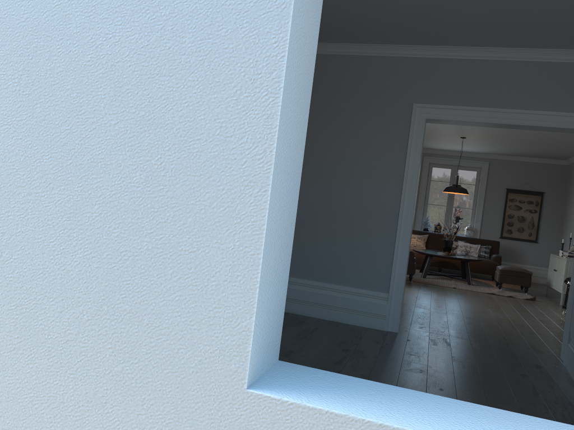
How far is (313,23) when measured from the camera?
3.47 ft

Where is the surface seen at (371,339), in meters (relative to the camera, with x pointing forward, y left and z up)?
(4.40, -0.75, -1.13)

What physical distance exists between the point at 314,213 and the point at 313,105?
110cm

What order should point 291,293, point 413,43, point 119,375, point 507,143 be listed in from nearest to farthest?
point 119,375 < point 413,43 < point 291,293 < point 507,143

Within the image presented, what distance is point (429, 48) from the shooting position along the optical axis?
4687mm

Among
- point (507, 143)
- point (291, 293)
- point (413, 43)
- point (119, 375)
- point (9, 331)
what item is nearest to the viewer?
point (119, 375)

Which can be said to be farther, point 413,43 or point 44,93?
point 413,43

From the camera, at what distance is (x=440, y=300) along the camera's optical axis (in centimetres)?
700

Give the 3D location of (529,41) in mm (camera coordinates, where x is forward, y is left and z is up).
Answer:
(4262, -2078, 1460)

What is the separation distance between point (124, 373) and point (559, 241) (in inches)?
454

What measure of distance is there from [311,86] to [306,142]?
400 cm

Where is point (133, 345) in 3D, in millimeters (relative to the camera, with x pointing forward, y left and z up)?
(1006, 310, -270)

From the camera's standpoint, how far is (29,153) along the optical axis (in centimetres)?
109

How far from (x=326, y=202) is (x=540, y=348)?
252cm

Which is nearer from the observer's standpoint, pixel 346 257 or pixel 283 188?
pixel 283 188

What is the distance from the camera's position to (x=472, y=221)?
11421 mm

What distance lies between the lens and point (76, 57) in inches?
41.5

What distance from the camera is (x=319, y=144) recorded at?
5.03 m

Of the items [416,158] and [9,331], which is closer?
[9,331]

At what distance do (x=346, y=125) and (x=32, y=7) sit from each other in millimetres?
4056

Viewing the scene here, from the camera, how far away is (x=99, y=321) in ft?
3.38

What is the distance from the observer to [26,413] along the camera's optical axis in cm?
108

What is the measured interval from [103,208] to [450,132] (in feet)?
29.1
